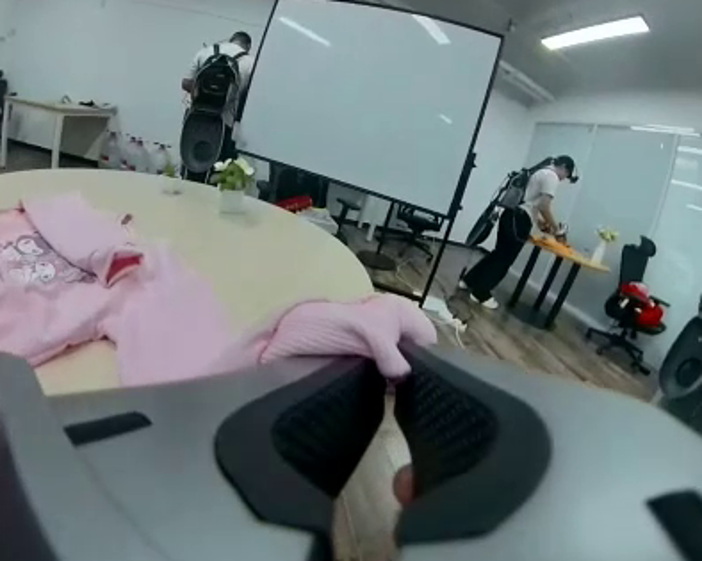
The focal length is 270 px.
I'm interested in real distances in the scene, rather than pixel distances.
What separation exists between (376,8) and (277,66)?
575 millimetres

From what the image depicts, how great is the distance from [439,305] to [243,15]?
149.33 inches

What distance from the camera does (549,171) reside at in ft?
5.696

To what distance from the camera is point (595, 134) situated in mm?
2163

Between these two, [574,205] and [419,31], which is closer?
[419,31]

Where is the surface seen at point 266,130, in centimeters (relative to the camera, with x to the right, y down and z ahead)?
(-45.3, -73.0, 120.3)

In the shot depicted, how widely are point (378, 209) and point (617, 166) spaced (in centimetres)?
302.6

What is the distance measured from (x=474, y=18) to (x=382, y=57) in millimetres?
3149

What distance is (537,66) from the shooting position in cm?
254.8

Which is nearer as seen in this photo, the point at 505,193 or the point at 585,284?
the point at 505,193

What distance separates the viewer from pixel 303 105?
110.5 centimetres

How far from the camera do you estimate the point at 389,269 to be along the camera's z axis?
2.595 metres

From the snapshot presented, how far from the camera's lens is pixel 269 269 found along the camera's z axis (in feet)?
1.674

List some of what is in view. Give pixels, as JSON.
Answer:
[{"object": "ribbed cuff", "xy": [346, 328]}]

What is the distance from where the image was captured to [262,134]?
121.4cm

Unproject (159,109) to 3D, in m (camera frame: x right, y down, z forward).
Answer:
(-2.344, -1.817, 2.436)

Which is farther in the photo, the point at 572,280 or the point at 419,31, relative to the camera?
the point at 572,280

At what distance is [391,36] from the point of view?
0.866m
